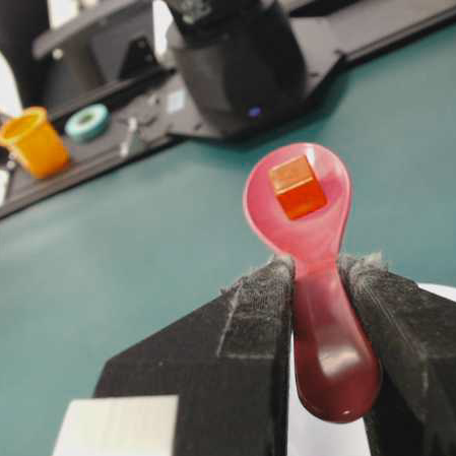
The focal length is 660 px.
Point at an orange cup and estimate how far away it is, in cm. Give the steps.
Location: (34, 140)
Edge pixels: (16, 116), (49, 176)
Span in the image = √((49 − 16)² + (176 − 116)²) = 68 px
Real span ≈ 8.2 cm
Distance = focal length × real span ÷ span in the image = 660 × 8.2 ÷ 68 = 79.6 cm
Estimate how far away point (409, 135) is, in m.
0.584
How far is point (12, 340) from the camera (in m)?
0.581
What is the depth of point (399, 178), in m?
0.549
